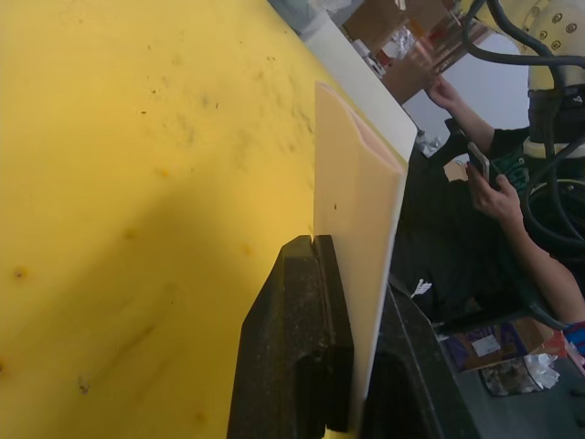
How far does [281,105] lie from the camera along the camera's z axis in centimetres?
25.7

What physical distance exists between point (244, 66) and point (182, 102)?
0.083 metres

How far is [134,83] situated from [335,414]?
0.163 metres

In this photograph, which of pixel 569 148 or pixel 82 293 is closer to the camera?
pixel 82 293

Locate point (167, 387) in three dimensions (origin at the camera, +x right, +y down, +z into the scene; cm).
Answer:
(-3.7, 5.1, 10.7)

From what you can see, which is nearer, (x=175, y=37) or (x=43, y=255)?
(x=43, y=255)

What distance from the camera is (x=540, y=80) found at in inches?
11.23

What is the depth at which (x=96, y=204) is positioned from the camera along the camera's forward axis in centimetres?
12.2

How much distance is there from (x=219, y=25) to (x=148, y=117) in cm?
13.3

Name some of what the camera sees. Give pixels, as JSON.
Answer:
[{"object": "matchbox", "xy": [352, 229]}]

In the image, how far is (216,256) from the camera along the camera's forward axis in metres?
0.146

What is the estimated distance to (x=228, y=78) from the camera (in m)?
0.226

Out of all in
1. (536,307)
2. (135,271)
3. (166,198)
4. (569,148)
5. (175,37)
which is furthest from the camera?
(536,307)

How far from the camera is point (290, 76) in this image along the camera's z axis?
0.296 m

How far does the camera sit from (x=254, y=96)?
23.7 centimetres

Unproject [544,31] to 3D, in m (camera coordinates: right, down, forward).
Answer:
(0.195, -0.143, 0.274)

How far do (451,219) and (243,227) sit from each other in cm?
85.8

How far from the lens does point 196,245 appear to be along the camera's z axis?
5.60 inches
